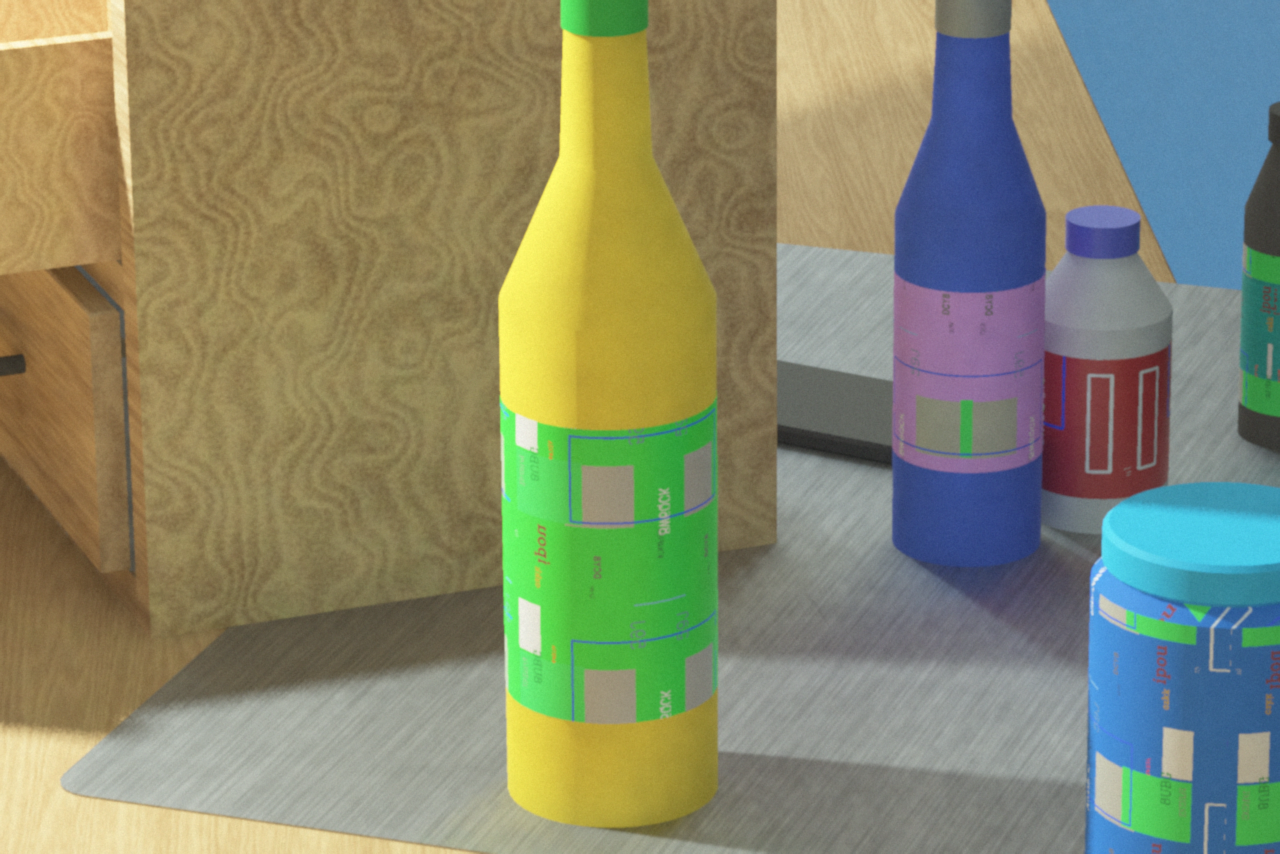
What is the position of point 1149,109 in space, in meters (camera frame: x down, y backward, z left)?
(-0.315, -5.317, -0.506)

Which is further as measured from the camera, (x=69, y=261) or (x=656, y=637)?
(x=69, y=261)

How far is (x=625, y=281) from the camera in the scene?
1.84m

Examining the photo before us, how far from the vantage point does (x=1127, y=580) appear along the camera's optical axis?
5.851 ft

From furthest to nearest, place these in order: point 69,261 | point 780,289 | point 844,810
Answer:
point 780,289 → point 69,261 → point 844,810

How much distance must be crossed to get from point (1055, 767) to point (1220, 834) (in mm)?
161

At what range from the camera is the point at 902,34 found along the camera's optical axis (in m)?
2.87

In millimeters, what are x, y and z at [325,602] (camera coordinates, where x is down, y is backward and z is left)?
(69, -2092, 123)

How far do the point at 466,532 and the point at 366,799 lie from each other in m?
0.21

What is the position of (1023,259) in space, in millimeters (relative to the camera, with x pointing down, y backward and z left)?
(-66, -2096, -150)

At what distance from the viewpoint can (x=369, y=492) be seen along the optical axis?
6.836 feet

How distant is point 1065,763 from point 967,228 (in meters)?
0.24

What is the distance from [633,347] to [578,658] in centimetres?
11.7

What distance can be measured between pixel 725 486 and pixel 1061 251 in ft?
1.38

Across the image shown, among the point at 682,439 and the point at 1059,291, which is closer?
the point at 682,439

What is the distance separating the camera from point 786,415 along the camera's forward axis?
2277 millimetres

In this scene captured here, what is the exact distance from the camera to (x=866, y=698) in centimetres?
200.7

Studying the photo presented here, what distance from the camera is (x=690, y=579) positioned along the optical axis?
1.88 meters

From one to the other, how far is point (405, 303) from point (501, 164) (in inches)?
2.56

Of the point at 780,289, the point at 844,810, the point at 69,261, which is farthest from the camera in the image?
the point at 780,289

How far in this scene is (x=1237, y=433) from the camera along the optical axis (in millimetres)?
2275

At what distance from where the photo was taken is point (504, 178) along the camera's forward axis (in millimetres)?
2062

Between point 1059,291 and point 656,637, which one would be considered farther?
point 1059,291
